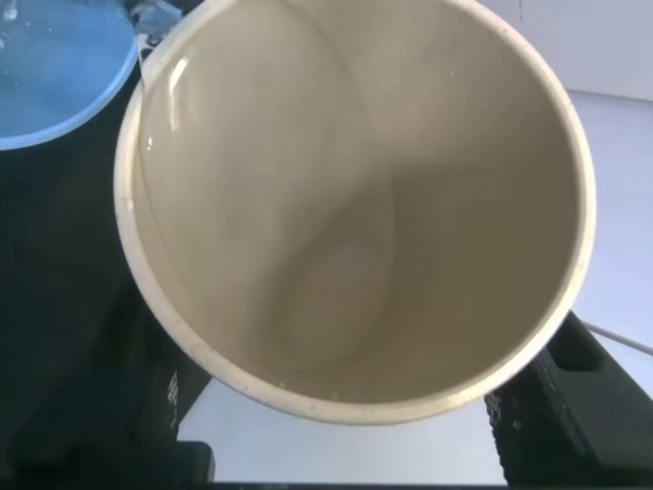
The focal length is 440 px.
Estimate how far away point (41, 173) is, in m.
0.208
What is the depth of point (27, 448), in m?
0.063
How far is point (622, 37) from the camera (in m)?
0.342
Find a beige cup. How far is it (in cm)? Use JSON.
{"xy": [354, 204], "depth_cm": 12.7}
